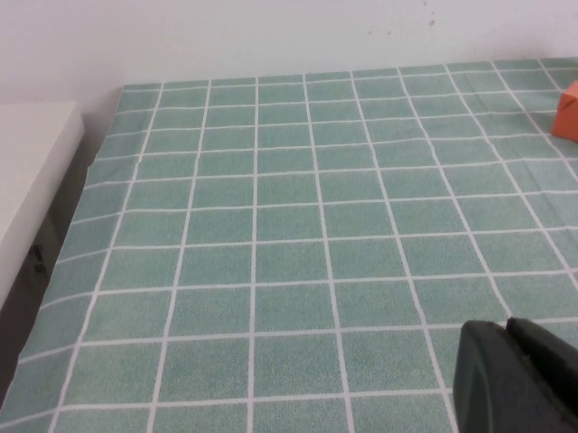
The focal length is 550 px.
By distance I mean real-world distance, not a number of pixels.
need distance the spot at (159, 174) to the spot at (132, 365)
Close to 19.8 centimetres.
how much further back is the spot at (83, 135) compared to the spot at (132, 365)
Just about 28.2 centimetres.
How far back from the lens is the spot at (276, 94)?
Approximately 59.1 centimetres.
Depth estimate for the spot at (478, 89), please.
58.7 centimetres or so.
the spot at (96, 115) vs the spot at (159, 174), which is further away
It would be the spot at (96, 115).
